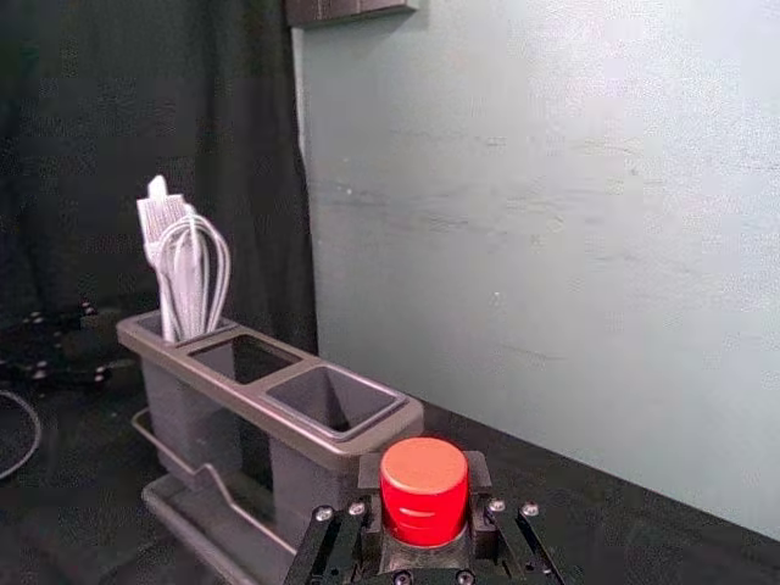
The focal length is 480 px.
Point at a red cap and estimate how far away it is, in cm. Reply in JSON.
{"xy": [423, 472], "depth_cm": 13.9}
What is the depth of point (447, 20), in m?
0.718
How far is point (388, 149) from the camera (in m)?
0.848
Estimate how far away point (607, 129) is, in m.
0.630
